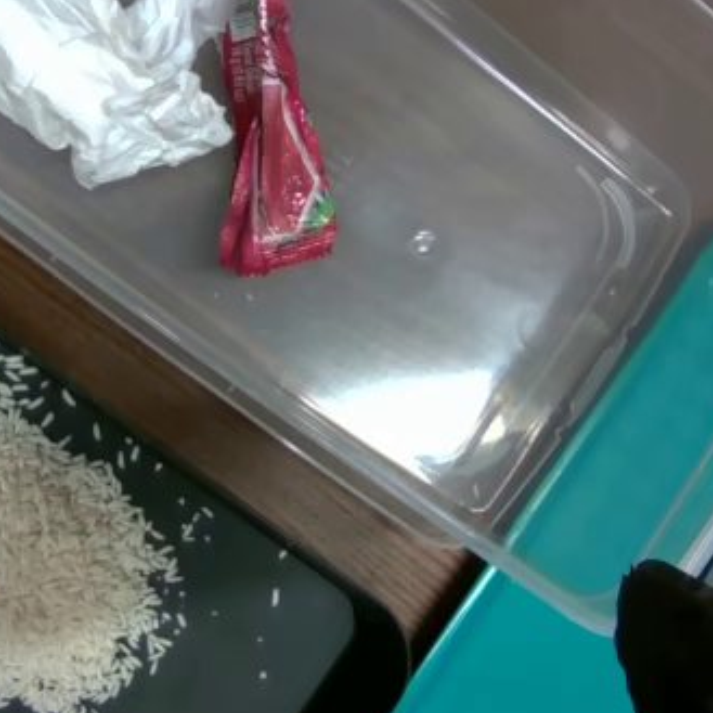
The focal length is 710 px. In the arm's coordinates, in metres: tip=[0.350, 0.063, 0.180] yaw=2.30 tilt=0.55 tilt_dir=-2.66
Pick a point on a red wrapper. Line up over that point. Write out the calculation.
Red wrapper: at (280, 219)
Spot straight below the gripper: (213, 458)
Error right in the image ≈ 0.021 m
Error up in the image ≈ 0.090 m
Image right, in the arm's axes = (cos(yaw), sin(yaw)) = (cos(2.30), sin(2.30)) = (-0.666, 0.746)
Image up, in the arm's axes = (-sin(yaw), cos(yaw)) = (-0.746, -0.666)
Move = error right × image right + error up × image up = 0.021 × (-0.666, 0.746) + 0.090 × (-0.746, -0.666) = (-0.081, -0.044) m
Target = tip + move = (0.350, 0.063) + (-0.081, -0.044) = (0.269, 0.019) m
Length of the move = √((-0.081)² + (-0.044)²) = 0.092 m
Lined up to begin with (within 0.02 m)? 0.092 ≥ 0.02, so no
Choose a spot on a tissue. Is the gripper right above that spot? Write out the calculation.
Tissue: at (79, 63)
Spot straight below the gripper: (213, 458)
Error right in the image ≈ -0.048 m
Error up in the image ≈ 0.129 m
Image right, in the arm's axes = (cos(yaw), sin(yaw)) = (cos(2.30), sin(2.30)) = (-0.666, 0.746)
Image up, in the arm's axes = (-sin(yaw), cos(yaw)) = (-0.746, -0.666)
Move = error right × image right + error up × image up = -0.048 × (-0.666, 0.746) + 0.129 × (-0.746, -0.666) = (-0.064, -0.122) m
Target = tip + move = (0.350, 0.063) + (-0.064, -0.122) = (0.286, -0.059) m
Length of the move = √((-0.064)² + (-0.122)²) = 0.138 m
Lined up (within 0.02 m)? 0.138 ≥ 0.02, so no
